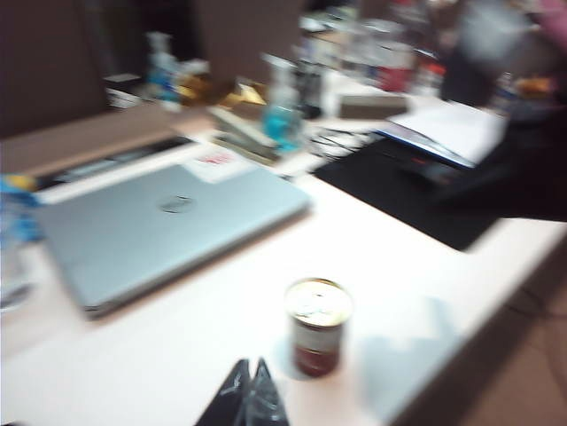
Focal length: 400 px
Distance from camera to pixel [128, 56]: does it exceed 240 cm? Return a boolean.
false
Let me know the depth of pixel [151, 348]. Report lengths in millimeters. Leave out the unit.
390
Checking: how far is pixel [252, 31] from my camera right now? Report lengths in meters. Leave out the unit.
0.881
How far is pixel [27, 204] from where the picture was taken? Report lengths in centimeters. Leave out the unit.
55.1
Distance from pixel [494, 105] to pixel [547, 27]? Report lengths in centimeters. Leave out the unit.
76.8
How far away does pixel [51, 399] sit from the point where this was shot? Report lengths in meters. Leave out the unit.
0.347
